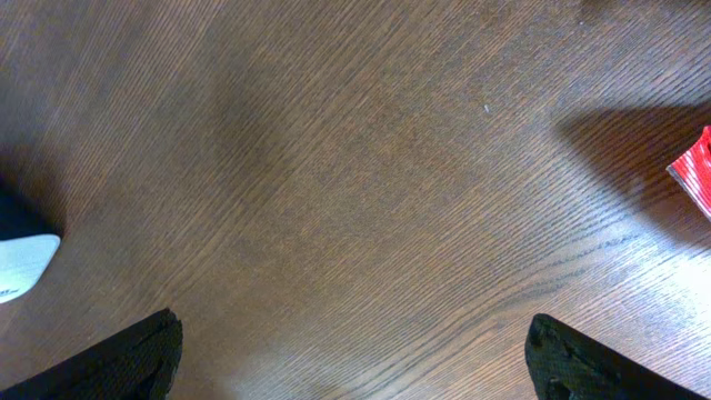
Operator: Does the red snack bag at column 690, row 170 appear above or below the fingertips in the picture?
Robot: above
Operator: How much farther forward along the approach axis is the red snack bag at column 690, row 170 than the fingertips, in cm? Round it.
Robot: 7 centimetres
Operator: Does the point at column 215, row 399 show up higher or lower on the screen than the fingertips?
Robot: lower
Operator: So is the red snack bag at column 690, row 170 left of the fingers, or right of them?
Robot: right
